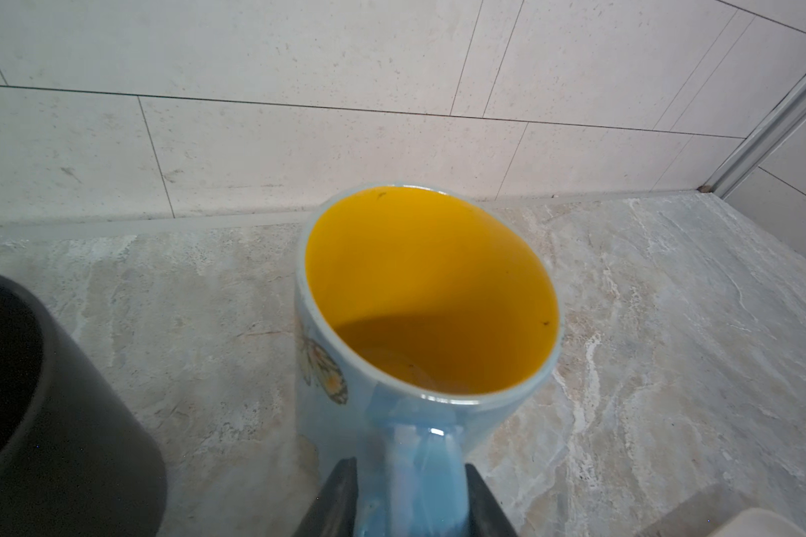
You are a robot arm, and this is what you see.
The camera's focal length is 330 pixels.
To center the black mug on the tool axis, the gripper moves 3 inches to the left and 1 inch up.
